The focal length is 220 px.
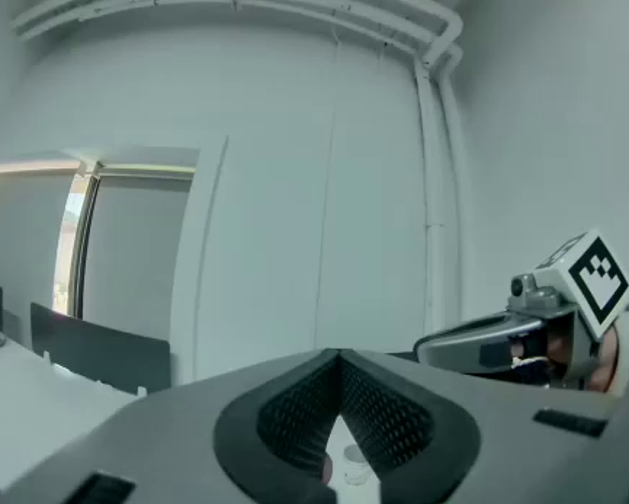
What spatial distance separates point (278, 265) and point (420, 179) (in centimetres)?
86.8

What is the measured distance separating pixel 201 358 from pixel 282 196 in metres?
0.736

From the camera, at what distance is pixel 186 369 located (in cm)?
73.8

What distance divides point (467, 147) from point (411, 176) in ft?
1.580

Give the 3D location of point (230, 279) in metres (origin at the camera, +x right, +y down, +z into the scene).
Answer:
(-0.332, 0.108, 0.839)

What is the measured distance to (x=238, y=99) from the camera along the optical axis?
3.119ft

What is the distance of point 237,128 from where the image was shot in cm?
92.7

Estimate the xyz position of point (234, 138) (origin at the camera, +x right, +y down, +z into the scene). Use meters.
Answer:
(-0.374, -0.516, 0.919)

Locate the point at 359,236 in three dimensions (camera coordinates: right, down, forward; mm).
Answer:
(200, -72, 956)

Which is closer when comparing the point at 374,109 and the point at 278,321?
the point at 278,321

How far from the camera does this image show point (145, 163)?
0.961 m

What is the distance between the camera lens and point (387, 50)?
1.193 m

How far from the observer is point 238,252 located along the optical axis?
33.80 inches

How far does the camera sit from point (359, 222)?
964 mm

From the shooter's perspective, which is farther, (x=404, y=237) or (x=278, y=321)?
(x=404, y=237)

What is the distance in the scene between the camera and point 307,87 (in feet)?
3.361

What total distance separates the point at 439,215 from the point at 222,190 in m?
1.002

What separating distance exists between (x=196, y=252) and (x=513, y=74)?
77.04 inches

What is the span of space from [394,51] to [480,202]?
1.284m

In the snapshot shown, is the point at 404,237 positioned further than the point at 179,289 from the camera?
Yes

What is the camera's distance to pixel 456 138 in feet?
3.588
